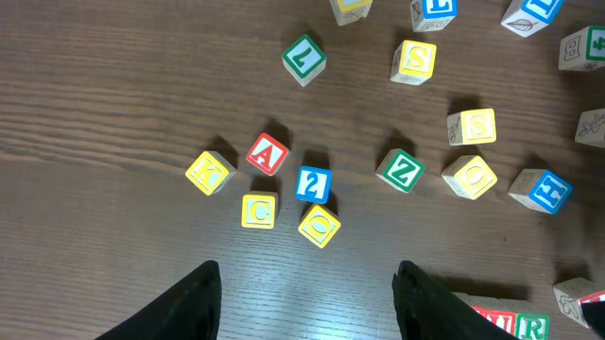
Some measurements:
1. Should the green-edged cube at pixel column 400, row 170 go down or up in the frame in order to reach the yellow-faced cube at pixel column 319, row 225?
down
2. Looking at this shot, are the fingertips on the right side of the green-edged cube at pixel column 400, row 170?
nope
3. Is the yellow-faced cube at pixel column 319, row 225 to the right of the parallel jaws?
yep
